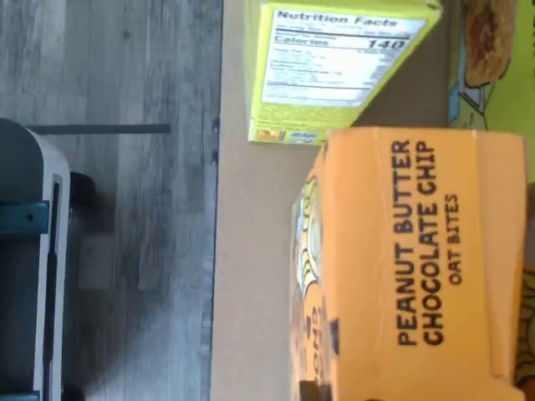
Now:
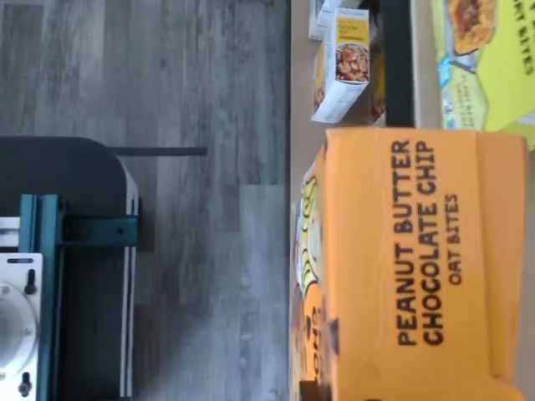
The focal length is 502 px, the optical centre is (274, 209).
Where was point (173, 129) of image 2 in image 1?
[135, 106]
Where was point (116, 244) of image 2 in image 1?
[29, 231]
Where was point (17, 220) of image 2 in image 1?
out of view
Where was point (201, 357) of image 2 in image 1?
[161, 344]
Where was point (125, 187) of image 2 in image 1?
[42, 170]
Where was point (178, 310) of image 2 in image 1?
[138, 295]
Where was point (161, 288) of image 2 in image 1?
[121, 272]
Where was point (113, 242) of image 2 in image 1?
[24, 230]
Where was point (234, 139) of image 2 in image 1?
[199, 116]
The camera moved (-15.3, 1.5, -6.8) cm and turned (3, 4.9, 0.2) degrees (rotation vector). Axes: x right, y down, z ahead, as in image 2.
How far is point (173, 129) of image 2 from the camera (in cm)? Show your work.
Match in image 1: (135, 106)
Lens distortion: small
Without the rotation = (135, 106) rotated by (-3, -4.9, -0.2) degrees = (89, 131)
Disparity in x = 89 − 173 = -84 px
Pixels from centre = 89 − 274 = -185 px
Depth = (focal length × move right − pixels from centre × move ahead) ÷ disparity = (502 × (-15.3) − (-185) × (-6.8)) ÷ (-84) = (-7680.6 − 1258) ÷ (-84) = -8938.6 ÷ (-84) = 106.4 cm
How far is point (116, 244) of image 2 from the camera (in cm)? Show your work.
Match in image 1: (29, 231)
Lens distortion: small
Without the rotation = (29, 231) rotated by (-3, -4.9, -0.2) degrees = (-28, 260)
Disparity in x = -28 − 116 = -144 px
Pixels from centre = -28 − 274 = -302 px
Depth = (focal length × move right − pixels from centre × move ahead) ÷ disparity = (502 × (-15.3) − (-302) × (-6.8)) ÷ (-144) = (-7680.6 − 2053.6) ÷ (-144) = -9734.2 ÷ (-144) = 67.6 cm
